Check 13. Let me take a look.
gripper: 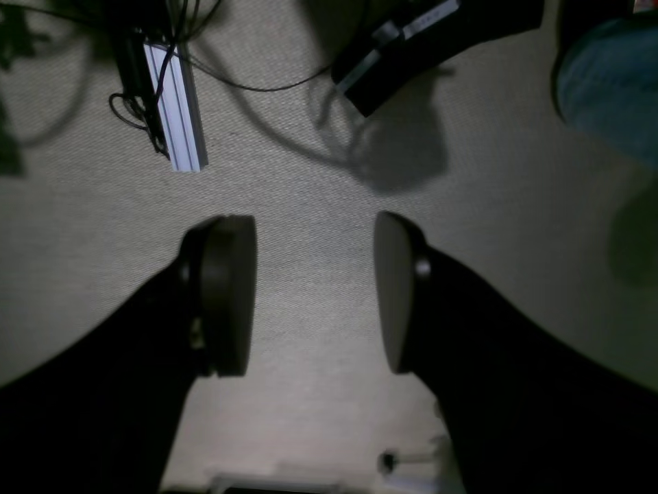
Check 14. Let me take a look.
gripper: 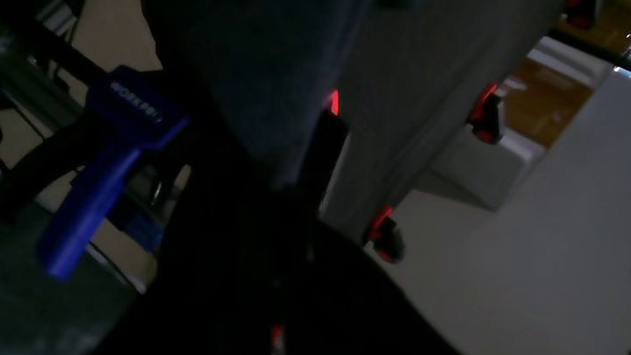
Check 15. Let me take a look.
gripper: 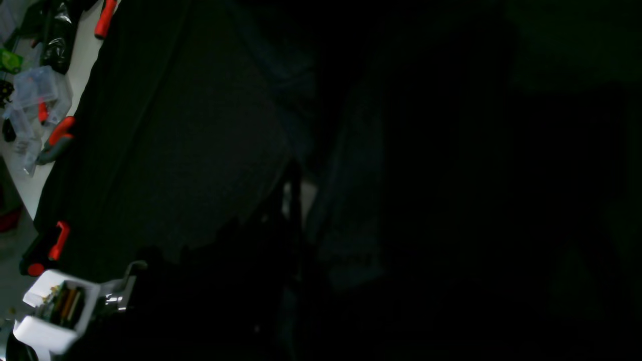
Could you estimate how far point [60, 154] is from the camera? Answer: 451 millimeters.
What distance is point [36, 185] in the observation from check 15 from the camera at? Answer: 471 millimeters.
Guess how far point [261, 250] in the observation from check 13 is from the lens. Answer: 1083 millimeters.
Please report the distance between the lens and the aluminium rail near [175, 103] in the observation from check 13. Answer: 797 millimeters.
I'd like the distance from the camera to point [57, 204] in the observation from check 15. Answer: 444 millimeters.
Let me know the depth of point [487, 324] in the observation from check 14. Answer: 1761 millimeters.
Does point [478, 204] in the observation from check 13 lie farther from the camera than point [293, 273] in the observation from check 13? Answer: No.
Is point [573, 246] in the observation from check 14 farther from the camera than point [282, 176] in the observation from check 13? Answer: Yes.
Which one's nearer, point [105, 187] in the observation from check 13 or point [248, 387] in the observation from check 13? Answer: Point [105, 187] in the observation from check 13.
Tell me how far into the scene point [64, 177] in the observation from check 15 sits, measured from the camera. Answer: 449 millimeters.
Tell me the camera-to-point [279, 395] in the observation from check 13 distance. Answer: 1568 millimeters.
